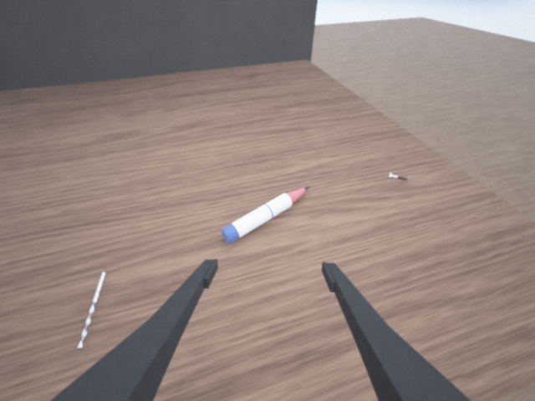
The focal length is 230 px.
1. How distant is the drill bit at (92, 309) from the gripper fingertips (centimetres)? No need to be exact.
17 cm.
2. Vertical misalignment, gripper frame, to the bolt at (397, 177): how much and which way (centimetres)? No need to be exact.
4 cm up.
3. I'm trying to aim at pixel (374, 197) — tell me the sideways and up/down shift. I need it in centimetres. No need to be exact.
13 cm to the right, 2 cm up.
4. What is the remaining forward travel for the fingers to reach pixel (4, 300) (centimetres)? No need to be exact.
4 cm.
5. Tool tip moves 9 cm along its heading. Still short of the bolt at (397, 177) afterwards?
Yes.
